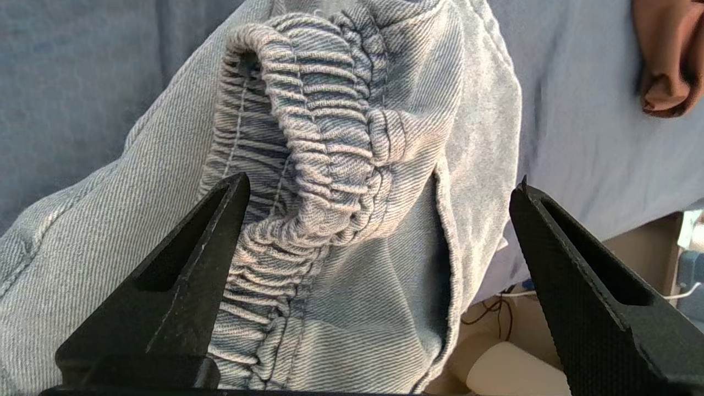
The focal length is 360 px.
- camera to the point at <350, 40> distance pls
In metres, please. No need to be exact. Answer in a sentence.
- By my estimate, the point at <350, 40> is 0.12 m from the camera.
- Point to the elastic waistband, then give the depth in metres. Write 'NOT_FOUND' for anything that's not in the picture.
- <313, 142>, 0.11 m
